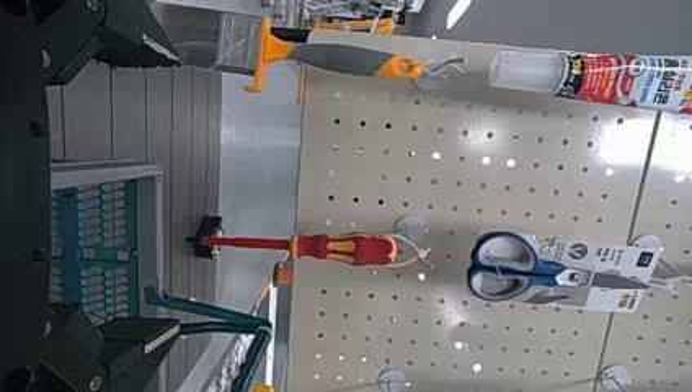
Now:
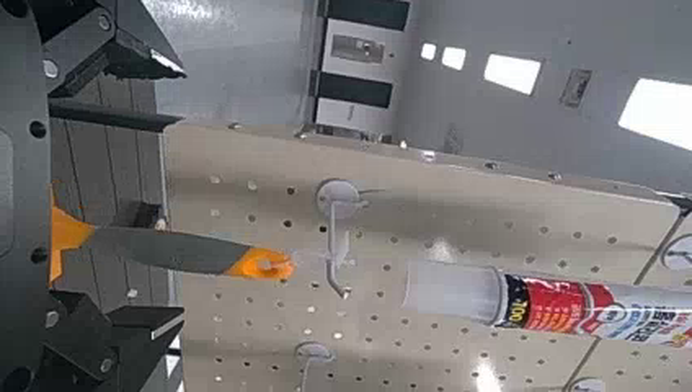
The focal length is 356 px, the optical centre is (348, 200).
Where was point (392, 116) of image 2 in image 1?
hidden
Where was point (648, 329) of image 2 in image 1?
[666, 84]
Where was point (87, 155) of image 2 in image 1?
[180, 155]
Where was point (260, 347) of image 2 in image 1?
[365, 227]
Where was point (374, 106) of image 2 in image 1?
hidden
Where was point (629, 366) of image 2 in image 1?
[674, 218]
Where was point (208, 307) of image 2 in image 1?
[324, 188]
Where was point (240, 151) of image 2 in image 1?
[361, 45]
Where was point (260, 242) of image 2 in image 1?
[370, 119]
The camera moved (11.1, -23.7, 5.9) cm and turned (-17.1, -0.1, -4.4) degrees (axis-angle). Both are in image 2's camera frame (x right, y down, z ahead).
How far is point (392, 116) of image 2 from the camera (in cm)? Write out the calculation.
Same point in image 1: hidden, so can't triangulate
Estimated depth ≈ 394.3 cm
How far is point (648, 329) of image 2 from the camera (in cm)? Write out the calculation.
Same point in image 1: (666, 84)
Lens distortion: small
With the camera's turn undone = (666, 84) rotated by (17.1, 0.1, 4.4) degrees = (728, -20)
Disparity in y = -20 − 329 = -349 px
Pixels from centre = -20 − 200 = -220 px
Depth = (focal length × move down − pixels from centre × move ahead) ÷ disparity = (356 × (-23.7) − (-220) × 5.9) ÷ (-349) = (-8437.2 − (-1298)) ÷ (-349) = -7139.2 ÷ (-349) = 20.5 cm
